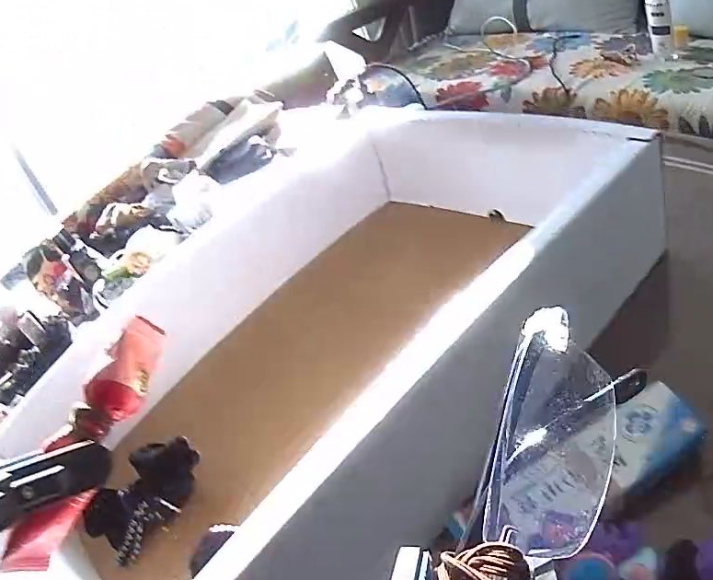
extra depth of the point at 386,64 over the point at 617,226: 115.1 centimeters
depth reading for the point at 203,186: 84.5 centimeters
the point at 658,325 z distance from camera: 34.1 centimeters
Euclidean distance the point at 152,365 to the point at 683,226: 40.6 centimeters
